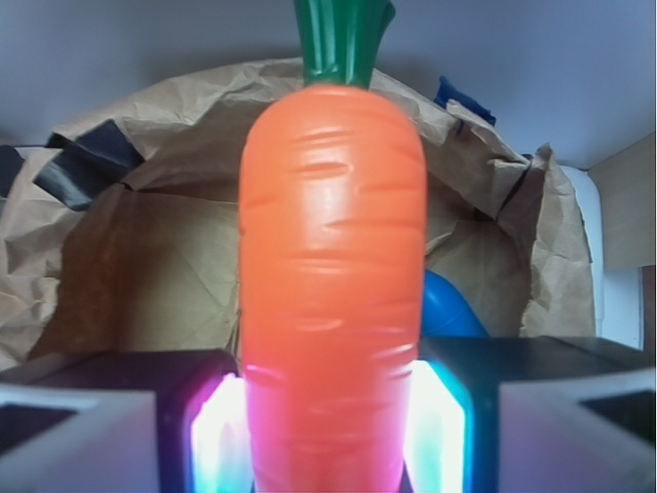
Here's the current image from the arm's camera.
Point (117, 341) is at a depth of 22 cm.
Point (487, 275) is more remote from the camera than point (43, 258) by 8 cm.
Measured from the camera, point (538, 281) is 12 cm away.
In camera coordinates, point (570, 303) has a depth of 11 cm.
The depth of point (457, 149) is 14 cm.
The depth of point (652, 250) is 18 cm.
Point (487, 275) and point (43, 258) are 24 cm apart.
